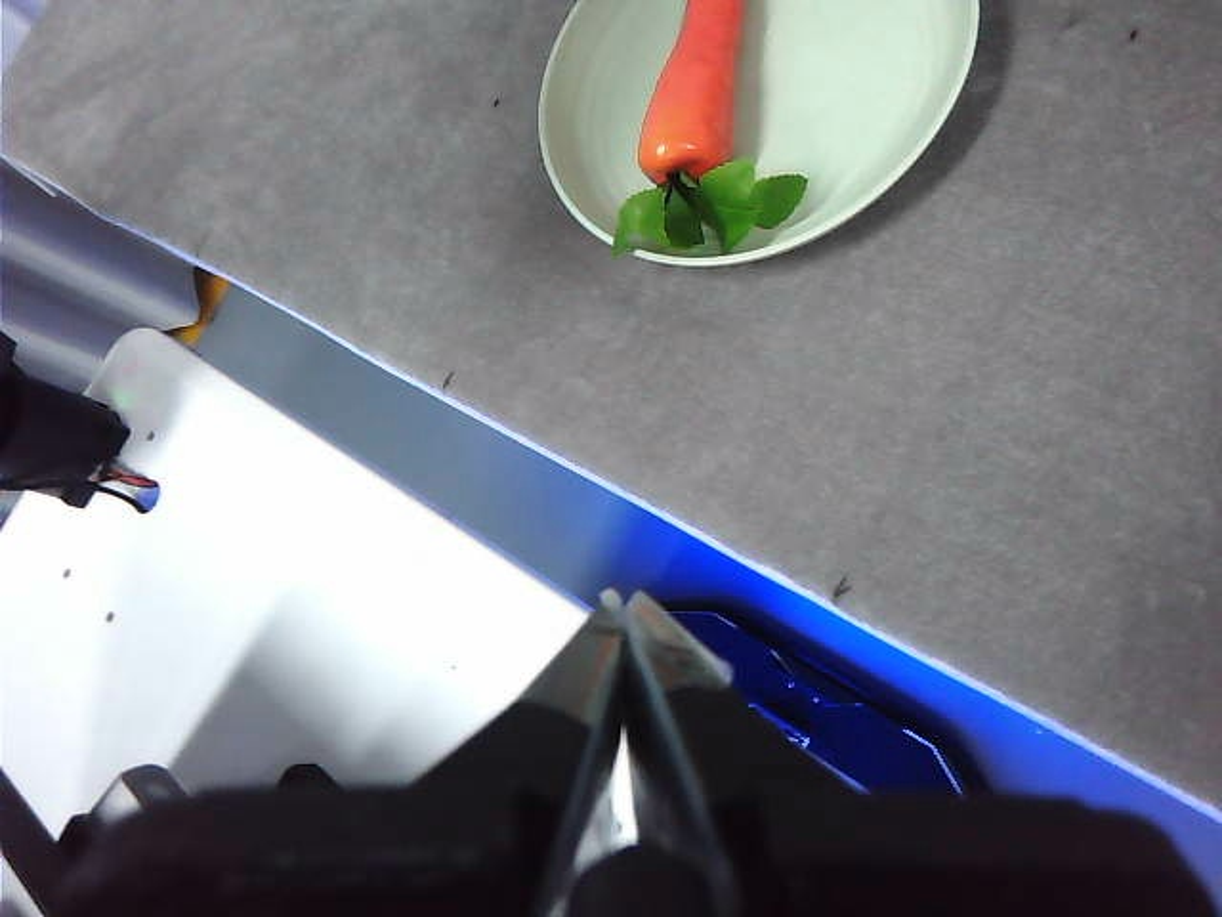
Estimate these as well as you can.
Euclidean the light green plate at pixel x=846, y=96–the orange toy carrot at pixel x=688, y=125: 3 inches.
